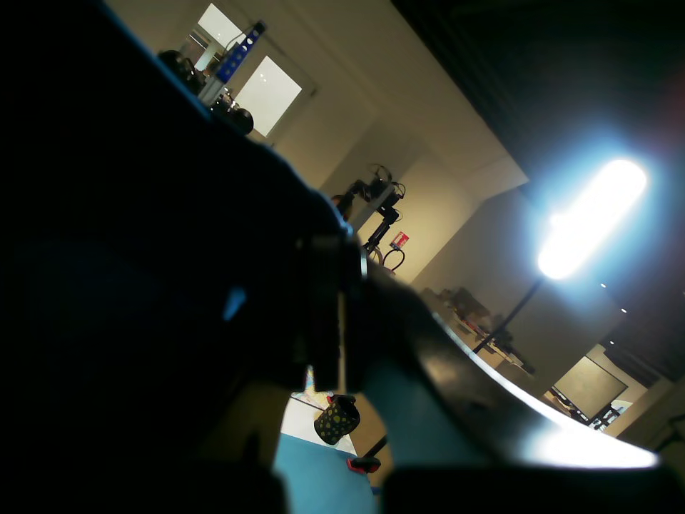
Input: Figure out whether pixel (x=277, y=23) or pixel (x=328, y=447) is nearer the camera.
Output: pixel (x=328, y=447)
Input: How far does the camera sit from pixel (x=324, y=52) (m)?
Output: 3.0 m
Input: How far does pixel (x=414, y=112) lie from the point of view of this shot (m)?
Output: 3.2 m
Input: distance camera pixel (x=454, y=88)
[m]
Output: 3.2 m
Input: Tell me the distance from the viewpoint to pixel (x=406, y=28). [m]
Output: 3.1 m
